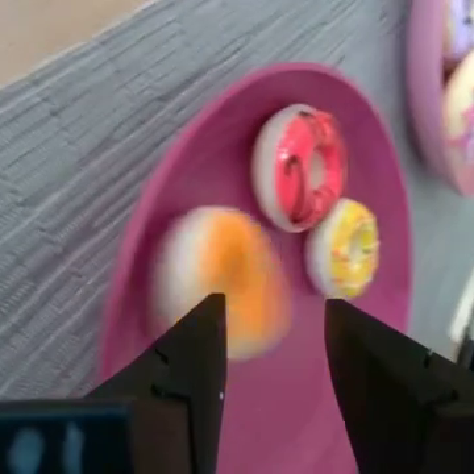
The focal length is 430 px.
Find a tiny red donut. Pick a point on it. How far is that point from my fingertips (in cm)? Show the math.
Where the fingertips would meet: pixel (282, 315), depth: about 11.0 cm
Tiny red donut: pixel (299, 170), depth: about 17.5 cm
Ahead = object depth - fingertip depth = 17.5 - 11.0 = 6.5 cm
Right of the fingertips: about 1.3 cm
Down from the fingertips: about -4.8 cm
Distance = sqrt(ahead^2 + right^2 + down^2) = sqrt(6.5^2 + 1.3^2 + (-4.8)^2) = 8.2 cm
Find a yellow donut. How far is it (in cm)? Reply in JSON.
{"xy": [342, 242], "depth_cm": 20.6}
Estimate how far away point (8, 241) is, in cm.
12.3
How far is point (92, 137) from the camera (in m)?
0.142
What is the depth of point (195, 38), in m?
0.175
